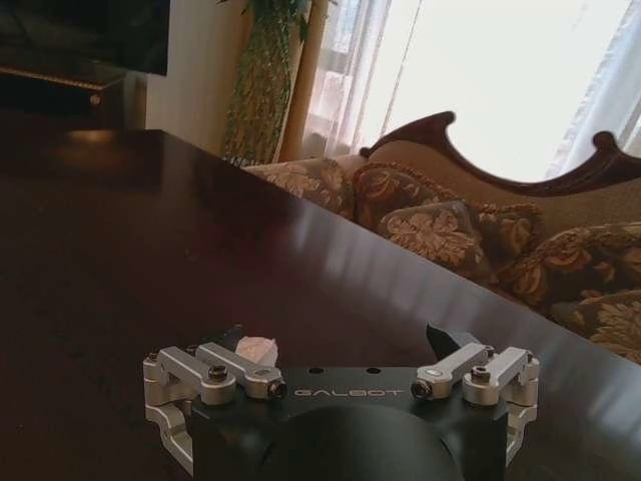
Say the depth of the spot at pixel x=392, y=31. I'd estimate 2.24 m.
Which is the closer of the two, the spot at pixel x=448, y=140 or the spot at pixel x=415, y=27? Closer: the spot at pixel x=448, y=140
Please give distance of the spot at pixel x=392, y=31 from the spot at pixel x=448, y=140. Straight line: 0.99 m.
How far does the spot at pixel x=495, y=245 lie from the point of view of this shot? Roughly 1.36 m from the viewpoint.
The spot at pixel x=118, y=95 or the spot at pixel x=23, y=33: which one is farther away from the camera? Probably the spot at pixel x=118, y=95.
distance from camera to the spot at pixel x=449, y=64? 2.10 m.
